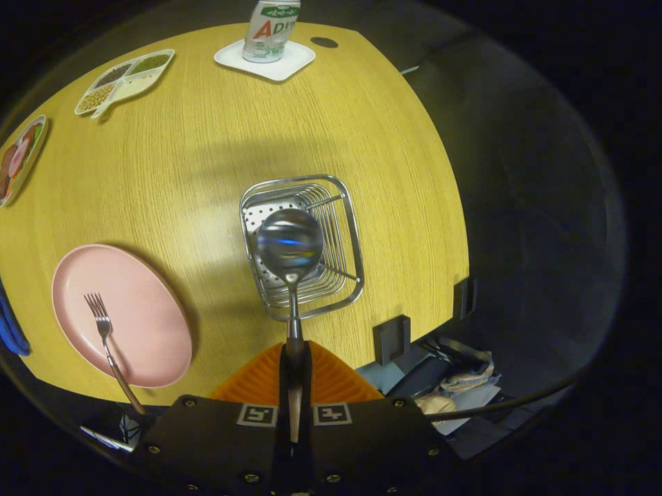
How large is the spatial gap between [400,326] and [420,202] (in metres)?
0.21

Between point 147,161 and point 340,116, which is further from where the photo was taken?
point 340,116

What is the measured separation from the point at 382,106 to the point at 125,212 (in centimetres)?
40.5

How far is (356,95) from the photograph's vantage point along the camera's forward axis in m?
0.27

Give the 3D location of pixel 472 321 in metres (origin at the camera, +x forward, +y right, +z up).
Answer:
(0.791, 0.653, -0.365)

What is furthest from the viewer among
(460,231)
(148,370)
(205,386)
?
(460,231)

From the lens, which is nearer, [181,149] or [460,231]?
[181,149]

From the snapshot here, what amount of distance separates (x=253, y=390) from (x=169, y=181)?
23.9cm

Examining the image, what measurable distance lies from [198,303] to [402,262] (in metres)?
0.27

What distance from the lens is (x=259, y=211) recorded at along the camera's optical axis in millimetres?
218

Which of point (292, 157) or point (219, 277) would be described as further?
point (292, 157)

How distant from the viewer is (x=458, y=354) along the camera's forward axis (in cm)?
91.9

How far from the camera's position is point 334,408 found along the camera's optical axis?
0.06 m

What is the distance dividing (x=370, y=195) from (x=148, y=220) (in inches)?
10.57

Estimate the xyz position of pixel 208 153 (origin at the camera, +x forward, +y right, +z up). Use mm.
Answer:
(199, -132, 124)

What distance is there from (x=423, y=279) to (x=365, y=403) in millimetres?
281

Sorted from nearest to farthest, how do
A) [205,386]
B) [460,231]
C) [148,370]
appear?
1. [148,370]
2. [205,386]
3. [460,231]

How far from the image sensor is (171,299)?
0.580 feet

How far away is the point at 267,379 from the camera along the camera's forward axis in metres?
0.09

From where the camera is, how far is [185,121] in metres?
0.18

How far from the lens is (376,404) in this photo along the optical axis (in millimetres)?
64

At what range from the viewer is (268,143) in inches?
8.87

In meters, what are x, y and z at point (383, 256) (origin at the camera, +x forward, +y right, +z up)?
(0.287, 0.069, -0.013)
